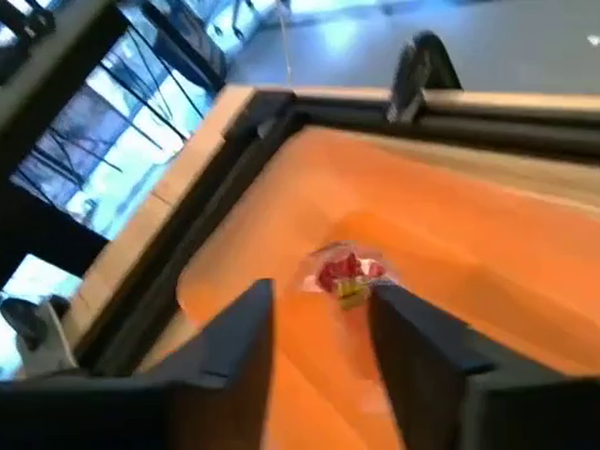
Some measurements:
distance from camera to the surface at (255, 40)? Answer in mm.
Somewhere near 2675 millimetres.
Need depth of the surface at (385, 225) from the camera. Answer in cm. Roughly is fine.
Maybe 26 centimetres.
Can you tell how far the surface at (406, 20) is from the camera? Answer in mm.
Depth: 1792 millimetres.
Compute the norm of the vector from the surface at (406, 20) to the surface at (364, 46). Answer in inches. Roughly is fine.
Approximately 8 inches.
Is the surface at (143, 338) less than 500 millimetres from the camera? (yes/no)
Yes
